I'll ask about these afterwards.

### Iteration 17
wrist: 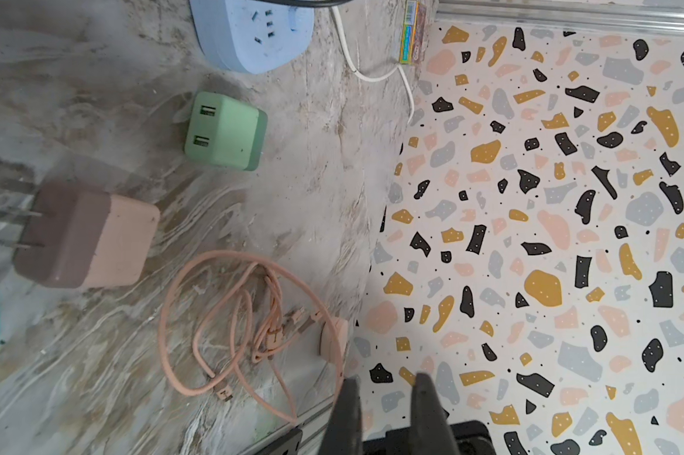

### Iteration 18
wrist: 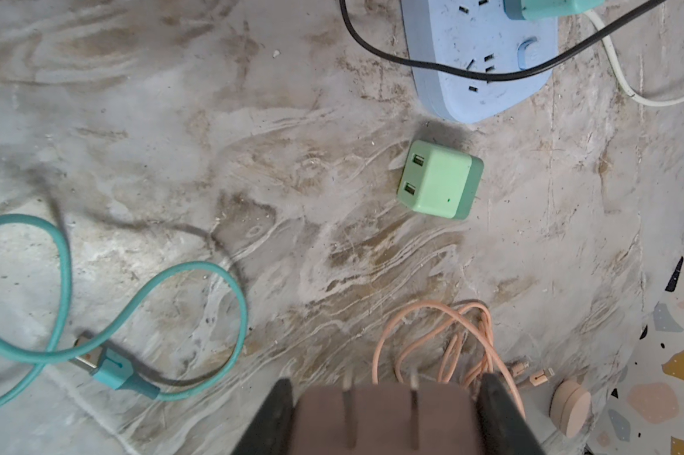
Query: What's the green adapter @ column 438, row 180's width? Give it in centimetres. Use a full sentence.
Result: The real width of the green adapter @ column 438, row 180 is roughly 5 cm.
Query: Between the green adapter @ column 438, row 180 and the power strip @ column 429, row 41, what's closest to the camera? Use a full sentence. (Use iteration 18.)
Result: Of the green adapter @ column 438, row 180 and the power strip @ column 429, row 41, the one in front from the camera's view is the power strip.
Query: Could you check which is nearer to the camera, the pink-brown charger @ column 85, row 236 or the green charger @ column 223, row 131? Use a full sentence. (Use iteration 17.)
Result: Of the pink-brown charger @ column 85, row 236 and the green charger @ column 223, row 131, the camera is closer to the pink-brown charger.
